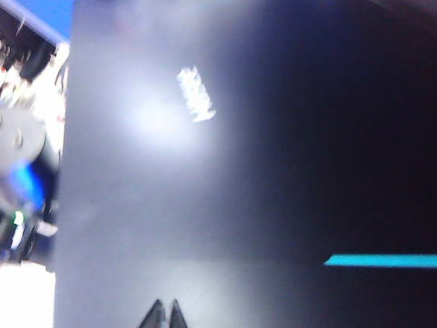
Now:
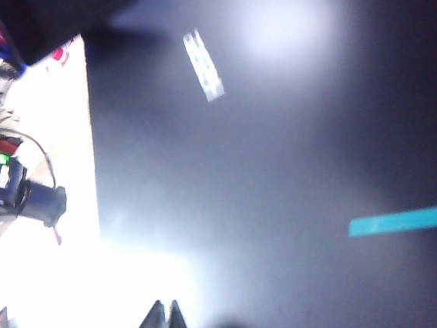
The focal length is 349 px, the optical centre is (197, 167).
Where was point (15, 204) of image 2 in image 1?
[22, 252]
